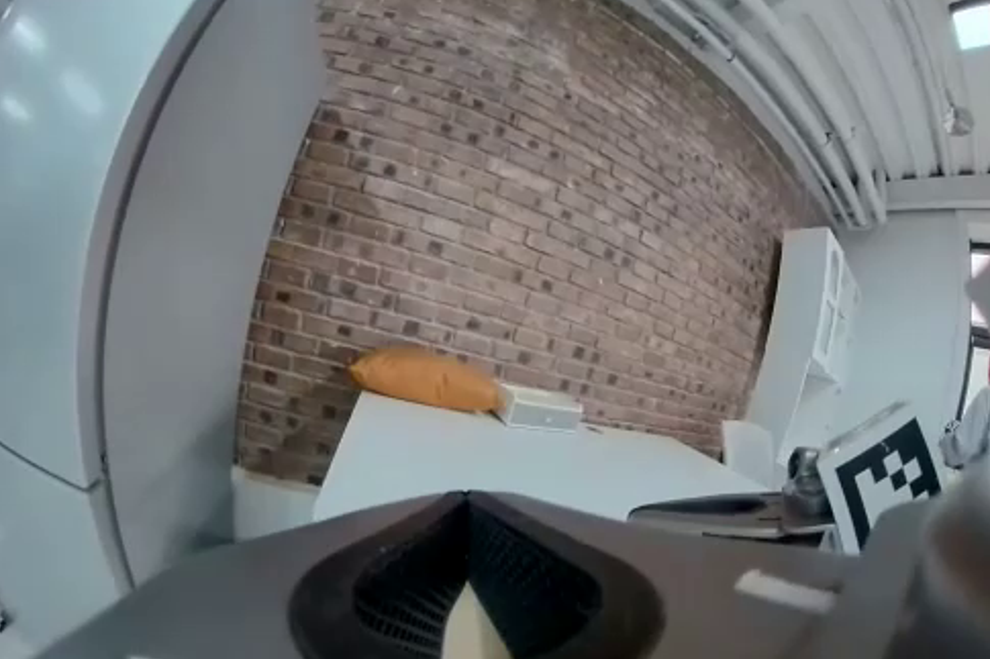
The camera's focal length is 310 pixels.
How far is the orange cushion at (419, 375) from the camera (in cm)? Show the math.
Actual size ~ 34.5 cm
Edge pixels: (357, 361), (497, 393)
Size in the image = sqrt((497 - 357)**2 + (393 - 361)**2) = 144 px
Distance from the camera = focal length * actual size / size in the image = 310 * 34.5 / 144 = 74.3 cm
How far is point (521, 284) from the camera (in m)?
0.933
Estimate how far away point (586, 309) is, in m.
1.005
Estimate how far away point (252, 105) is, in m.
0.378
